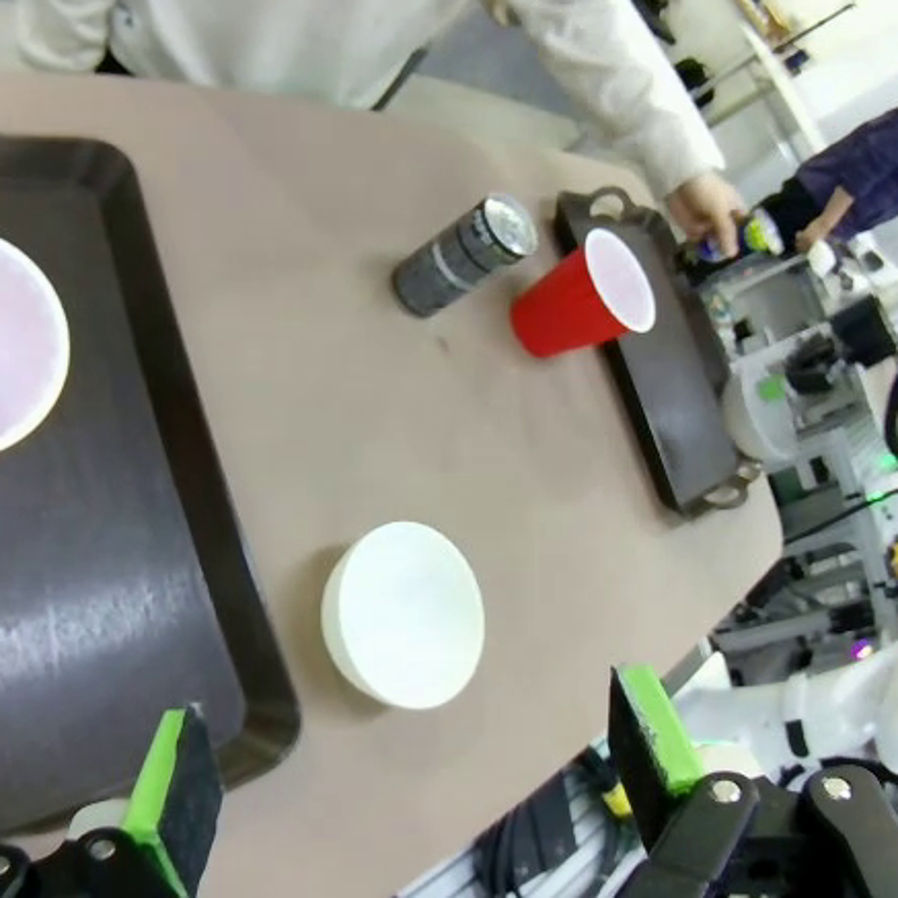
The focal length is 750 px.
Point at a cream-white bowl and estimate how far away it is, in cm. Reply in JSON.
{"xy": [403, 613], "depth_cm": 43.5}
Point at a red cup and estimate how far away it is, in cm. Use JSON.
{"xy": [588, 290], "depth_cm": 59.3}
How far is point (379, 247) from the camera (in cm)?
59.5
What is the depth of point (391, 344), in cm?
56.7
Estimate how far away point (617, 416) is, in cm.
74.4
